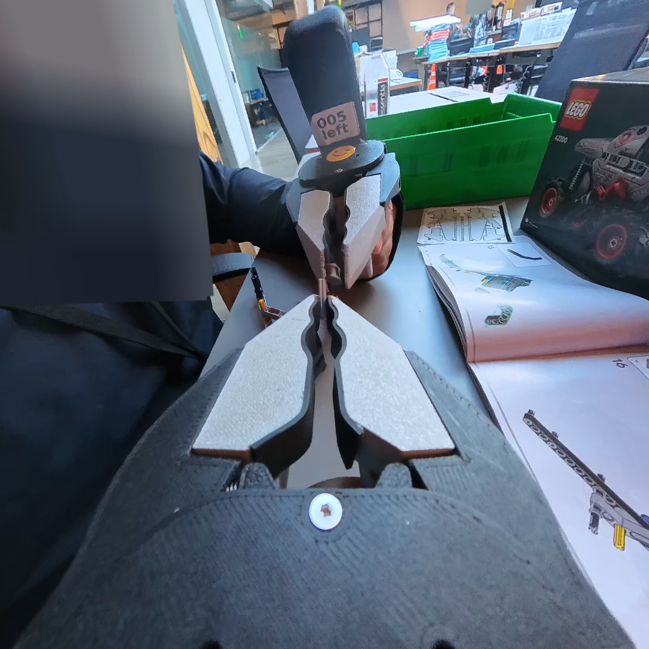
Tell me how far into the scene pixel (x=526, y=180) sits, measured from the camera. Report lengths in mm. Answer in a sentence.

I'd say 388mm.

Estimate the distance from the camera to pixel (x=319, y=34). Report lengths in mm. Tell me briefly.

Looks like 175mm.

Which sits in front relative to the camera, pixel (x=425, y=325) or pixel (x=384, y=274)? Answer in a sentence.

Pixel (x=425, y=325) is closer to the camera.

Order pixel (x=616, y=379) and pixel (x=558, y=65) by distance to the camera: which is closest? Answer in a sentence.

The closer one is pixel (x=616, y=379).

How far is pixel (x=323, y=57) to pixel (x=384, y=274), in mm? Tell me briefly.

~194mm

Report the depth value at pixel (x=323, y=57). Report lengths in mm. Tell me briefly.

186mm, roughly.

